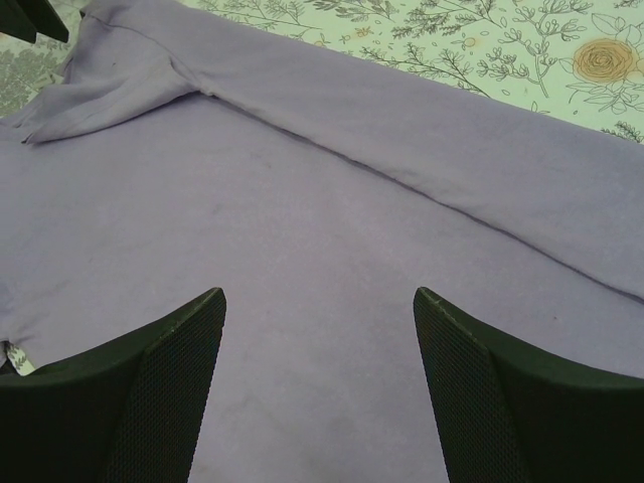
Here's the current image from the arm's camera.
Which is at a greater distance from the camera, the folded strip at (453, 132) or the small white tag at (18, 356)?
small white tag
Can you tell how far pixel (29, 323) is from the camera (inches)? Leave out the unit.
14.0
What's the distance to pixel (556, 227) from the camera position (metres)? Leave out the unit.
0.252
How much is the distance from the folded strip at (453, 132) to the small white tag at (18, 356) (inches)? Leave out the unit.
16.3
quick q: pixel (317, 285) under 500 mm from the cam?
Yes
